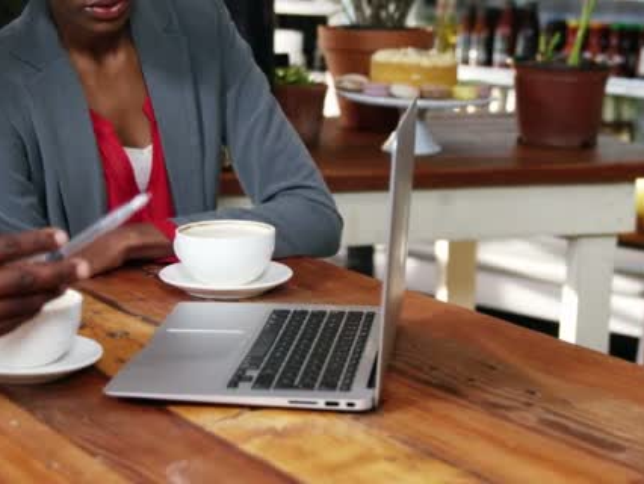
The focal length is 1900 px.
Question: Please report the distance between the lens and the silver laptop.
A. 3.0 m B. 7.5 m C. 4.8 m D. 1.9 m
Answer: D

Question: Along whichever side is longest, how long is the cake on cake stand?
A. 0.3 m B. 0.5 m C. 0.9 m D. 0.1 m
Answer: A

